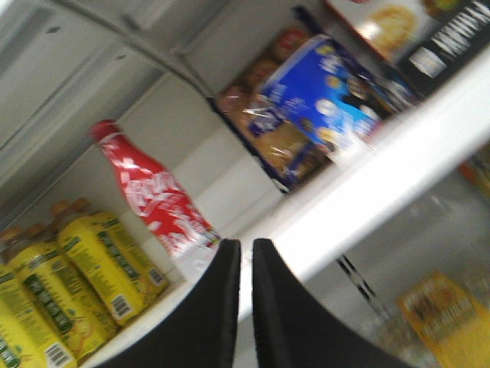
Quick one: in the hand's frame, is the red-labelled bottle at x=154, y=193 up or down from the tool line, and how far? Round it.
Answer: It's 0.08 m down in the gripper's frame.
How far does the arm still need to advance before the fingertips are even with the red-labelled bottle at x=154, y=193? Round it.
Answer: Looks like 0.23 m.
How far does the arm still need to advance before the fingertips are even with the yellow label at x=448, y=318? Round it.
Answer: Looks like 0.23 m.
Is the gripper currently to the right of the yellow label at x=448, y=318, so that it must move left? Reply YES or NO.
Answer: NO
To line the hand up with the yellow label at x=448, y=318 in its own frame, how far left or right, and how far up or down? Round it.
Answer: Shift 0.23 m right and 0.23 m down.
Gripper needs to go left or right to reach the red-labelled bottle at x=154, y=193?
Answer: I'm going with left.
